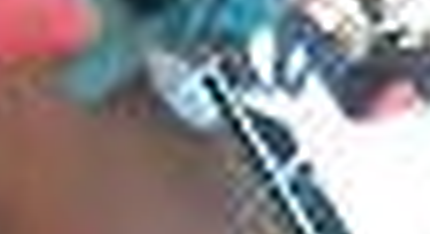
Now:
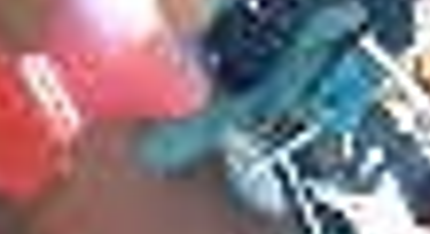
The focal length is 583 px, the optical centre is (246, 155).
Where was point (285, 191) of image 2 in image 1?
[217, 101]
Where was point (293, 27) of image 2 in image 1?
out of view
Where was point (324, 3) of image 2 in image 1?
out of view
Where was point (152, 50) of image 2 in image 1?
out of view
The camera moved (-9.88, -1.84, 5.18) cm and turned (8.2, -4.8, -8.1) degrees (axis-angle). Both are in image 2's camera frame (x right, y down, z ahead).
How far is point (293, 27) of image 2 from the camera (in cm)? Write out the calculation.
In image 1: out of view, so can't triangulate
Depth by eye ≈ 237.9 cm
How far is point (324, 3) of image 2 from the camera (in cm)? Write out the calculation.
In image 1: out of view, so can't triangulate
Depth by eye ≈ 234.6 cm
